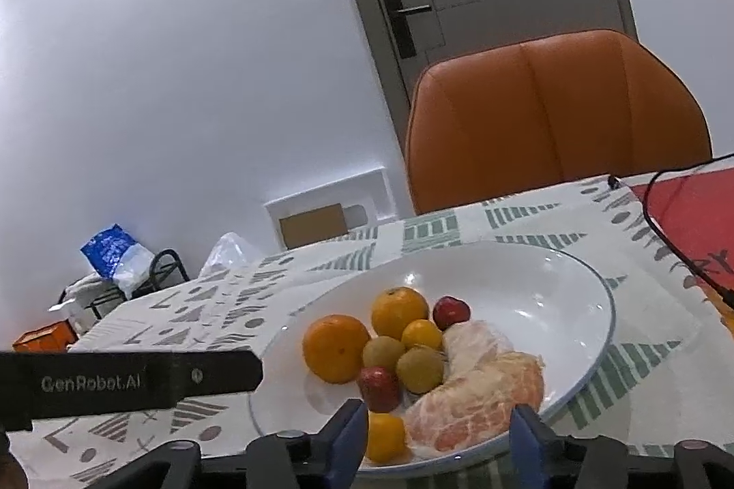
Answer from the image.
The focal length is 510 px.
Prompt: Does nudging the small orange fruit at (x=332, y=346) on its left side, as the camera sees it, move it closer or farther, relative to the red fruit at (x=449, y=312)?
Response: Closer.

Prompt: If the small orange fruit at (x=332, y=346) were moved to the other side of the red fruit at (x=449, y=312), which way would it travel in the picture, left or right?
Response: Right.

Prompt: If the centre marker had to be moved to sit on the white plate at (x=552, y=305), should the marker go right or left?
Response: Right.

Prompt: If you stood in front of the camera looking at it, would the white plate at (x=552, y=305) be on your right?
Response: No.

